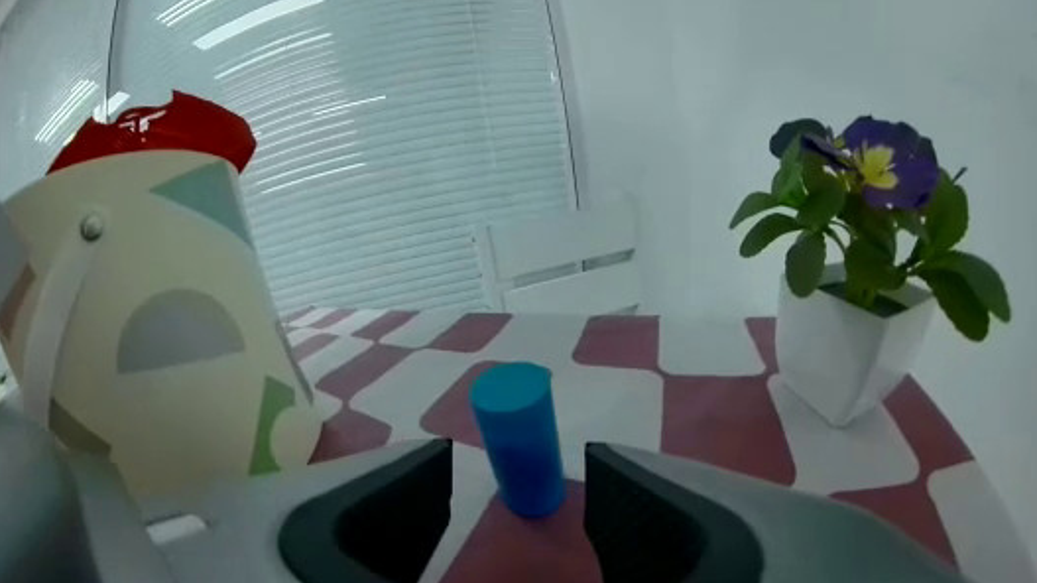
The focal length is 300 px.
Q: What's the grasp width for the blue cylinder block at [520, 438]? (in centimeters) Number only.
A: 2.6
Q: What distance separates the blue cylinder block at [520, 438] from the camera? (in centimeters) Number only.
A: 9.2
